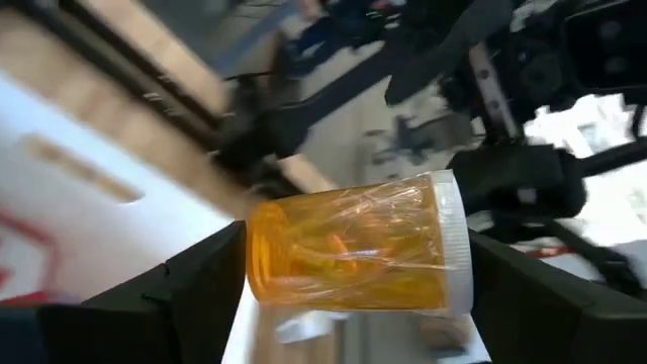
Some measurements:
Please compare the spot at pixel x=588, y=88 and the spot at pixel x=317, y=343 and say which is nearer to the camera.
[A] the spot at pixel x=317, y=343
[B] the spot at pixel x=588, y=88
B
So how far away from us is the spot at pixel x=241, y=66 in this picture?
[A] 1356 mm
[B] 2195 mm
B
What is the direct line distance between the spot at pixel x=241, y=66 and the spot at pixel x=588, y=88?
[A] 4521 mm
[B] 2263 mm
B
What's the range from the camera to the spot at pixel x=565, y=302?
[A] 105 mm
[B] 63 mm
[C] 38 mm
B
